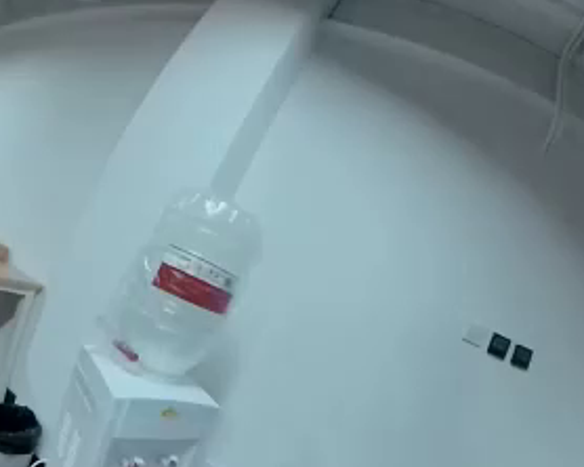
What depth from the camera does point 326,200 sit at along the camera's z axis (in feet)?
4.54

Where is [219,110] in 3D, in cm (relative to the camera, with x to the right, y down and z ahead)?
(-28.7, -50.5, 129.6)

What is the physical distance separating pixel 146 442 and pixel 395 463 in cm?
97.5

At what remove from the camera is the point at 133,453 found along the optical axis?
53.2cm

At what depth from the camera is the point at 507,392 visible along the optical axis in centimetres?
103.1

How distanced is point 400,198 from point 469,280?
450 mm

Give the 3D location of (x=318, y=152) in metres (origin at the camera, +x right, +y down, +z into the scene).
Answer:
(0.117, -0.367, 1.467)

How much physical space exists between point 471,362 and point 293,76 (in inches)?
60.16

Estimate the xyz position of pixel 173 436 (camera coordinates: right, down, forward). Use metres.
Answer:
(-0.279, 0.450, 0.595)

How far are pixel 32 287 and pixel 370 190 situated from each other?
1.67 metres

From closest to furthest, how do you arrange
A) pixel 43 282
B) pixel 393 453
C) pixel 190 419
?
pixel 190 419 → pixel 393 453 → pixel 43 282

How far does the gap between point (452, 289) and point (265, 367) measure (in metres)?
0.83

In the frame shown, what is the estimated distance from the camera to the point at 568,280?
3.798 ft

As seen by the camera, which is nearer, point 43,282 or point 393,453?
point 393,453

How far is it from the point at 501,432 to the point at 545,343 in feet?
1.39

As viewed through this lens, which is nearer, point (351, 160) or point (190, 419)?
point (190, 419)

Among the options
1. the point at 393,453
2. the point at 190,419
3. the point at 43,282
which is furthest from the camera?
the point at 43,282

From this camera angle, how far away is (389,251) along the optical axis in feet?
4.21

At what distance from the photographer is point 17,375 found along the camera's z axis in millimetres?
1232

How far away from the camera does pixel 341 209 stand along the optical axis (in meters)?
1.36

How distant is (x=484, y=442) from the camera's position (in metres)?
0.97

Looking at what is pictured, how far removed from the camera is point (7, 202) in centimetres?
160.2
